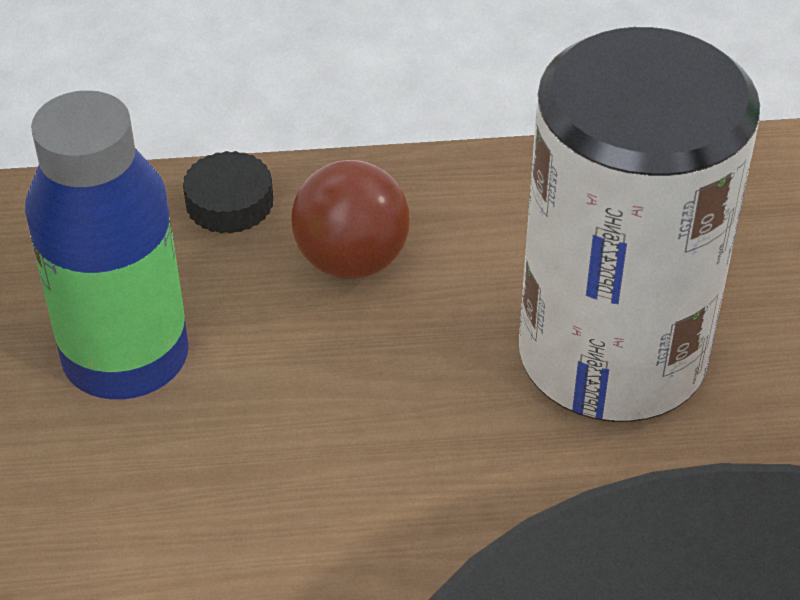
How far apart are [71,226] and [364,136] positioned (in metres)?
1.18

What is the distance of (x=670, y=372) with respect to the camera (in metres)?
0.54

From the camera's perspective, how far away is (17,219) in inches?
24.64

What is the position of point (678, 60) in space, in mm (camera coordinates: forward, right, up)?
(498, 84, 72)

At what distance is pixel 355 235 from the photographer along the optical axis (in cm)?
57.5

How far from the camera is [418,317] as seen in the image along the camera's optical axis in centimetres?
59.2

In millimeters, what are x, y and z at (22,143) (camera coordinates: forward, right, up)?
(1676, -384, 159)

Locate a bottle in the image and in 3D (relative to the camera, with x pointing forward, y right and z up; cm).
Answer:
(104,249), at (51.3, -9.2, 1.6)

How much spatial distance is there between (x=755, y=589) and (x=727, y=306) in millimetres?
128

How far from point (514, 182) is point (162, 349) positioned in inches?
6.35

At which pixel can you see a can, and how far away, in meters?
(632, 219), 0.484 meters

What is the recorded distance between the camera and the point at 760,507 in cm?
49.2

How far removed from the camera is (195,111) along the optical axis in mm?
1709

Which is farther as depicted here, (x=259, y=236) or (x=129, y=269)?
(x=259, y=236)

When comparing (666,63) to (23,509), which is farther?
(23,509)

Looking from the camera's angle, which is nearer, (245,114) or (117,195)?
(117,195)

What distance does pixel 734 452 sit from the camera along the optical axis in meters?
0.55

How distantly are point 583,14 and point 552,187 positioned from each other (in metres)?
1.36

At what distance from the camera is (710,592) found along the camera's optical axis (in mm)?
501
